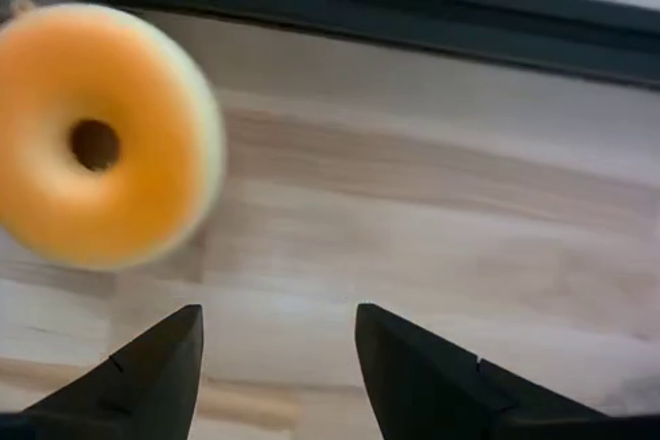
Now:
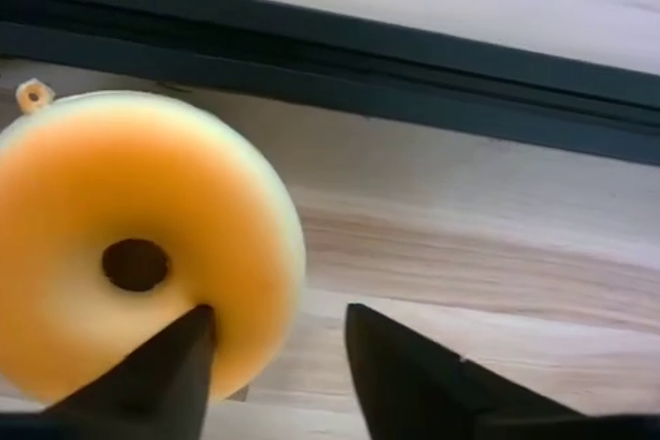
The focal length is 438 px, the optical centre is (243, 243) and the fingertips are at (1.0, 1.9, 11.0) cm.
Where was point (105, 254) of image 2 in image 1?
[74, 130]
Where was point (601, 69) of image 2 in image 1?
out of view
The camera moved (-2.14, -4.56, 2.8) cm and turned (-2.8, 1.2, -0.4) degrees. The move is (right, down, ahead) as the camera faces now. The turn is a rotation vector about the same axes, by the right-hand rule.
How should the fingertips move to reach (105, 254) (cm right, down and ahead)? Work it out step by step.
In image 1: (74, 130)
Lens distortion: small
Corrected for the turn = (74, 130) rotated by (2.8, -1.2, 0.4) degrees = (62, 105)
Shift in y = 105 - 254 = -149 px
Pixels from centre = 105 - 243 = -138 px
Depth = (focal length * move down - pixels from centre * move ahead) / shift = (438 * (-4.56) - (-138) * 2.8) / (-149) = (-1997.28 - (-386.4)) / (-149) = -1610.88 / (-149) = 10.8 cm
Right of the camera = (x - centre x) * depth / focal length = (105 - 243) * 10.8 / 438 = -3.4 cm
Down from the camera = (y - centre y) * depth / focal length = (254 - 243) * 10.8 / 438 = 0.3 cm
Offset = (right, down, depth) - fingertips = (-3.4, 0.3, 10.8) - (1.0, 1.9, 11.0) = (-4.4, -1.6, -0.2) cm
Between the fingers? maybe
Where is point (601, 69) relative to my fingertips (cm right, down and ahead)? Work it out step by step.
In image 1: out of view, so can't triangulate
Depth by eye ≈ 9.5 cm
Right of the camera = (x - centre x) * depth / focal length = (601 - 243) * 9.5 / 438 = 7.8 cm
Down from the camera = (y - centre y) * depth / focal length = (69 - 243) * 9.5 / 438 = -3.8 cm
Offset = (right, down, depth) - fingertips = (7.8, -3.8, 9.5) - (1.0, 1.9, 11.0) = (6.8, -5.7, -1.5) cm
Between the fingers? no
